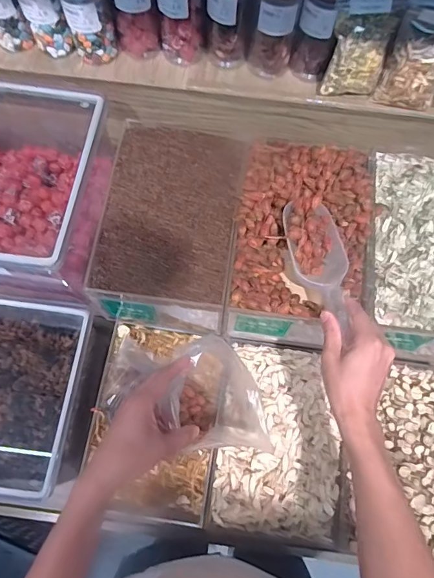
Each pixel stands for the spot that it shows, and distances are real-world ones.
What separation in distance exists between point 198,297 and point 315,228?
0.616ft

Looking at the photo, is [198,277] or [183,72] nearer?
[198,277]

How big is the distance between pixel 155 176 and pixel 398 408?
0.509 m

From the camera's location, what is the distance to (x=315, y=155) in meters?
0.653

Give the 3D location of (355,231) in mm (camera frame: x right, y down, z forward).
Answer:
(207, -85, 632)

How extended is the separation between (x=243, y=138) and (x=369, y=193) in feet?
0.787

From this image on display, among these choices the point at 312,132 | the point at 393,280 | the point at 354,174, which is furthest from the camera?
the point at 312,132

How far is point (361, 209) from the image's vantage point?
62.8 cm

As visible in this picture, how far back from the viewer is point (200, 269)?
60.0 centimetres

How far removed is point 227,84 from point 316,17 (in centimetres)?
16.0

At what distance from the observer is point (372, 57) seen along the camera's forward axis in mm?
605

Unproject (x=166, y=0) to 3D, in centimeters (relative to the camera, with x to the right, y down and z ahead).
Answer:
(-6.9, -39.1, 59.0)

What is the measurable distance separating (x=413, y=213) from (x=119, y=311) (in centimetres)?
49.2

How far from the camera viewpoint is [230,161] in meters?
0.664

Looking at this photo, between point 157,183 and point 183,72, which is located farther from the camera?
point 183,72

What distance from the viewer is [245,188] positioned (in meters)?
0.643

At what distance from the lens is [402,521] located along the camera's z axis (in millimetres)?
399

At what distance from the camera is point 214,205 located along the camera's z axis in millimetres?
629

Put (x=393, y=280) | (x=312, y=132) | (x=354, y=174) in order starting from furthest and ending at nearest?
(x=312, y=132), (x=354, y=174), (x=393, y=280)

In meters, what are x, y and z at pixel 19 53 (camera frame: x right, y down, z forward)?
(-0.314, -0.373, 0.686)

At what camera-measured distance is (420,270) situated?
569 millimetres

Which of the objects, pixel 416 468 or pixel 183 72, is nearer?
pixel 416 468

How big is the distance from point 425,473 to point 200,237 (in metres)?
0.478
